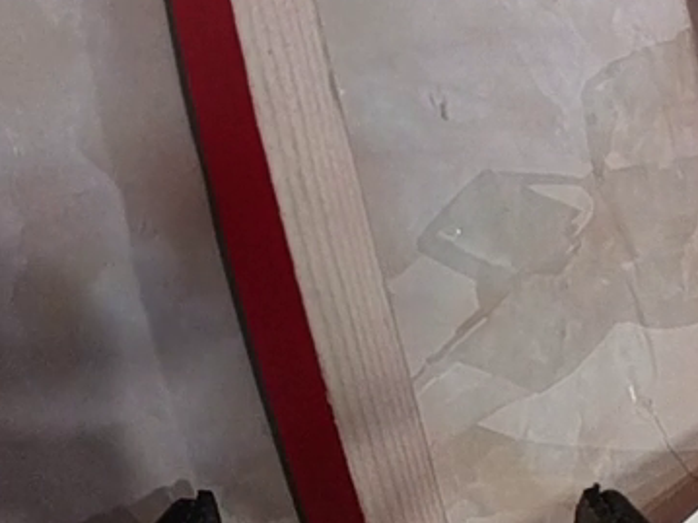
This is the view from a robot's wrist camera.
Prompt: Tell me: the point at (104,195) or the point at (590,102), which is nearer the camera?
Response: point at (104,195)

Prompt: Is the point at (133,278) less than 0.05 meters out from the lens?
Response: Nope

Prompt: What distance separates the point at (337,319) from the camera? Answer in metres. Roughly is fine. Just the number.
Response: 0.12

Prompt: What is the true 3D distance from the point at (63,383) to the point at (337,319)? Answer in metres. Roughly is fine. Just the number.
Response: 0.05

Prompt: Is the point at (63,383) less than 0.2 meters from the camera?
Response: Yep

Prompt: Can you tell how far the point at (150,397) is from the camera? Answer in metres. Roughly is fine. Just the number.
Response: 0.11

